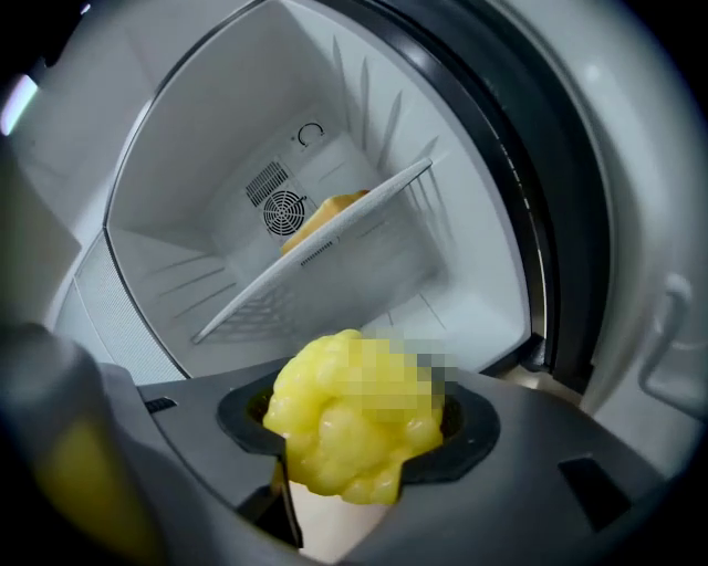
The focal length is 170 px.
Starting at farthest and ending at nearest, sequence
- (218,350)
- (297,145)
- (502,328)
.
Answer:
1. (297,145)
2. (218,350)
3. (502,328)

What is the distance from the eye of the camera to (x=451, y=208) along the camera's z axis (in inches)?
4.96

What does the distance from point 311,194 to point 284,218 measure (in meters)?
0.063

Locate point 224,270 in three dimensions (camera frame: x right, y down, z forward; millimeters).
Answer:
(-267, -16, 290)

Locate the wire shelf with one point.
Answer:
[322,249]

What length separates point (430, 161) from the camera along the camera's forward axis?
106 mm

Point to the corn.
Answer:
[355,416]

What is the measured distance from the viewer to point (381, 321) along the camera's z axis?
27.0 cm

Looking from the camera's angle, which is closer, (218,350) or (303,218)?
(218,350)

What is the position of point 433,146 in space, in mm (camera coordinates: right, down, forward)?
(55, -92, 93)

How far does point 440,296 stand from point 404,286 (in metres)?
0.080

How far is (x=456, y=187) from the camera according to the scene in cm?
10.2

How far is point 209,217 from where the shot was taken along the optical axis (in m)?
0.273

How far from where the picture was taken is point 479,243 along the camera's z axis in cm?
11.9

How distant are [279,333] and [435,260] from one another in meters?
0.336

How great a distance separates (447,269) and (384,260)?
0.105 metres

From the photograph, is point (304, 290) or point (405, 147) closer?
point (405, 147)

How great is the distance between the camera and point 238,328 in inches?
10.04

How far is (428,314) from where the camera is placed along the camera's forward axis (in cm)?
21.3
